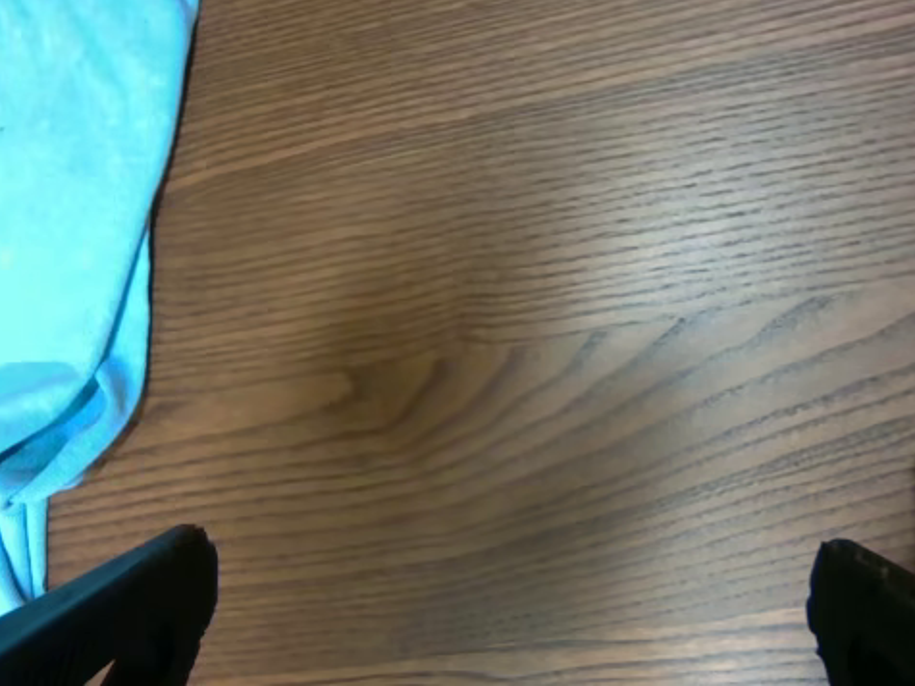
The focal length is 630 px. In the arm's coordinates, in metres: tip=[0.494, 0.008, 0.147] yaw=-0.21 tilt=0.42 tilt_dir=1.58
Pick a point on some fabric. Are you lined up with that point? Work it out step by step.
Fabric: at (41, 72)
Where the gripper would land: (550, 409)
Gap right in the image ≈ -0.202 m
Gap up in the image ≈ 0.131 m
Image right, in the arm's axes = (cos(yaw), sin(yaw)) = (cos(-0.21), sin(-0.21)) = (0.978, -0.208)
Image up, in the arm's axes = (-sin(yaw), cos(yaw)) = (0.208, 0.978)
Move = gap right × image right + gap up × image up = -0.202 × (0.978, -0.208) + 0.131 × (0.208, 0.978) = (-0.170, 0.170) m
Goal = tip + move = (0.494, 0.008) + (-0.170, 0.170) = (0.324, 0.178) m
Distance to move = √((-0.170)² + 0.170²) = 0.240 m
Lined up (within 0.02 m)? 0.240 ≥ 0.02, so no
